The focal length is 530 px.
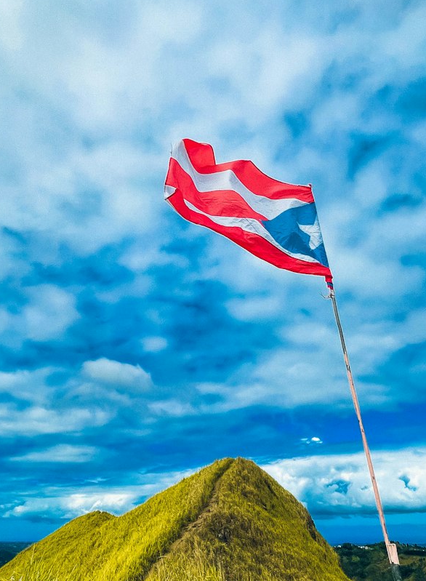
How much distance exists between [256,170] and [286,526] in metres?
7.84

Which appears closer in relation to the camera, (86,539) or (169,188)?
(169,188)

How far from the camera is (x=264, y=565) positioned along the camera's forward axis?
971 cm

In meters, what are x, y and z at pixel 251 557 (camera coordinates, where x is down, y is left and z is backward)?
(4.89, -0.70, -9.69)

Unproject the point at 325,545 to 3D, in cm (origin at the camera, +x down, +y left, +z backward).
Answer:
(608, -269, -1268)

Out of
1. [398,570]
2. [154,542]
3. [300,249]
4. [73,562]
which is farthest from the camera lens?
[73,562]

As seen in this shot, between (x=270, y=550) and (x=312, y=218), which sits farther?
(x=270, y=550)

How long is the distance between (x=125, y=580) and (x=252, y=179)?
6.71 m

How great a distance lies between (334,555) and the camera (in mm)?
12136

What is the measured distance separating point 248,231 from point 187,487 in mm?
6444

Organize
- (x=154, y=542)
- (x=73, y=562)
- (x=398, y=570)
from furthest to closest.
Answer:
(x=73, y=562) > (x=154, y=542) > (x=398, y=570)

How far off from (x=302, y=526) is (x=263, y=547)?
2.44m

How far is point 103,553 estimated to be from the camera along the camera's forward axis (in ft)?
35.5

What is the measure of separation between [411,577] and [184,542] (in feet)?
249

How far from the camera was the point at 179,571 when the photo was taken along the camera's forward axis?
797cm

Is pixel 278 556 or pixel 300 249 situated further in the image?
pixel 278 556

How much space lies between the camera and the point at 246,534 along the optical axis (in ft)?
33.3

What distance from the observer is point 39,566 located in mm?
9086

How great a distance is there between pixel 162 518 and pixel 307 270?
6.27 m

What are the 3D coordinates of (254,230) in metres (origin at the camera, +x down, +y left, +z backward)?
(-0.82, -0.55, -7.20)

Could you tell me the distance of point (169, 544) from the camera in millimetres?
9375

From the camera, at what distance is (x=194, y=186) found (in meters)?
7.97

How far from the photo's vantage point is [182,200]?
785 cm
